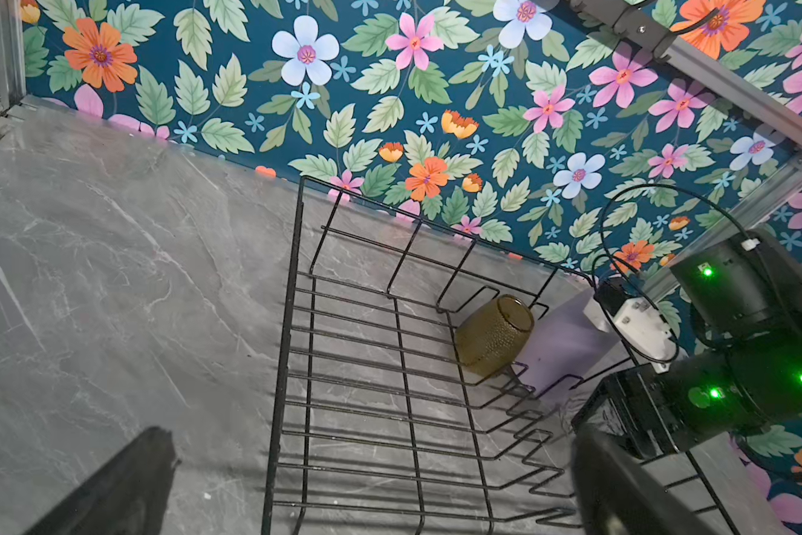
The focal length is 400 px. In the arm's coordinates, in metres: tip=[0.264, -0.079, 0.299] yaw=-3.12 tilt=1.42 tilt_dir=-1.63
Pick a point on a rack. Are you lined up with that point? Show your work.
Rack: at (419, 454)
Spot straight below the gripper: below the image
Error right in the image ≈ 0.188 m
Error up in the image ≈ 0.155 m
Image right, in the arm's axes = (cos(yaw), sin(yaw)) = (cos(-3.12), sin(-3.12)) = (-1.000, -0.022)
Image up, in the arm's axes = (-sin(yaw), cos(yaw)) = (0.022, -1.000)
Move = error right · image right + error up · image up = 0.188 · (-1.000, -0.022) + 0.155 · (0.022, -1.000) = (-0.185, -0.159) m
Target = tip + move = (0.264, -0.079) + (-0.185, -0.159) = (0.079, -0.238) m
Distance to move = √((-0.185)² + (-0.159)²) = 0.244 m
Lined up (within 0.02 m)? 0.244 ≥ 0.02, so no
